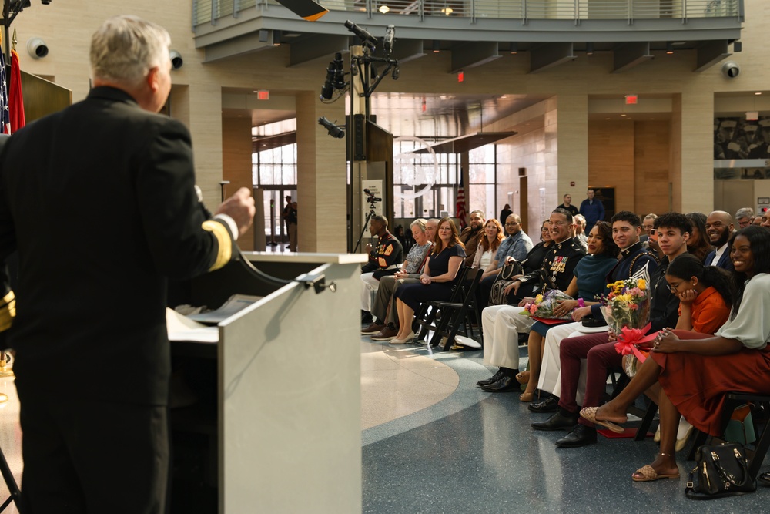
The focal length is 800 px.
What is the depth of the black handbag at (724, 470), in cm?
376.2
